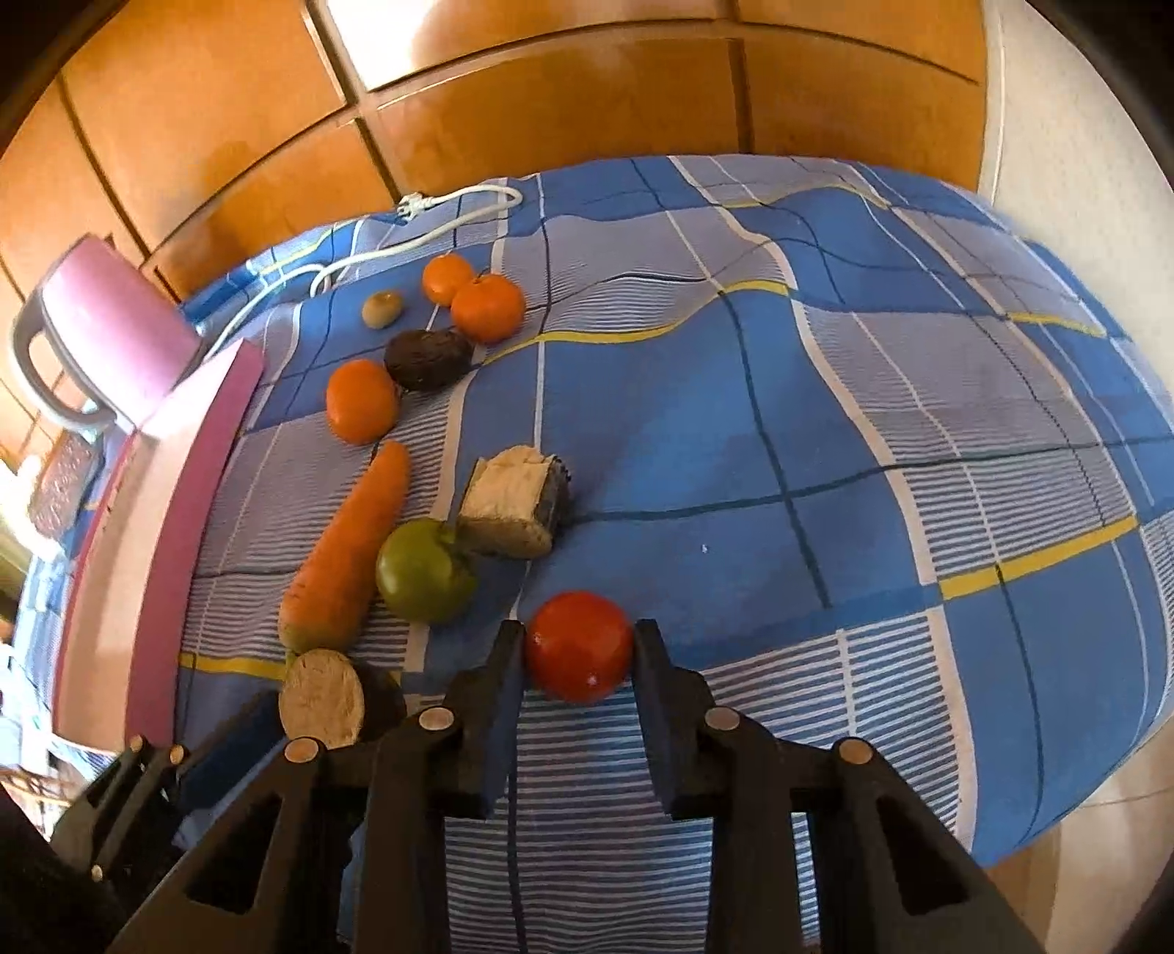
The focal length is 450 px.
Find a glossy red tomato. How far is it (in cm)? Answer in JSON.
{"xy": [580, 646], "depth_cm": 10.7}
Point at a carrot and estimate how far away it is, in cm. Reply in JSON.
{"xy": [345, 551], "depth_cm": 14.1}
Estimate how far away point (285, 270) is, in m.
0.398
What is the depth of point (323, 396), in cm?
23.7
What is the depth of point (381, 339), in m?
0.256
